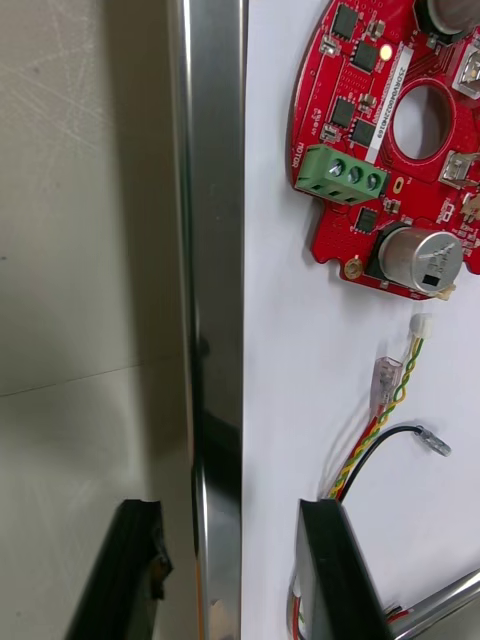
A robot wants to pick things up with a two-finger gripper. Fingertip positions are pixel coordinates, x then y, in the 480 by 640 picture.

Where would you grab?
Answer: [[308, 236], [361, 116]]

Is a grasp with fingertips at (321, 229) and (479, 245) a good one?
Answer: Yes

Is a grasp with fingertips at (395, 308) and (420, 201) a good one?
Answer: Yes

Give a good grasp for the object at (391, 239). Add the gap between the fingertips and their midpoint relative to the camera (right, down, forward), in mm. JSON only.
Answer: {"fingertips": [[382, 320], [425, 186]], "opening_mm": 39, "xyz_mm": [49, -18, 112]}

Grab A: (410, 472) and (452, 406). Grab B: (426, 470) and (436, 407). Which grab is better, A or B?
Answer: A

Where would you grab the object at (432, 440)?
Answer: [[417, 463], [444, 413]]

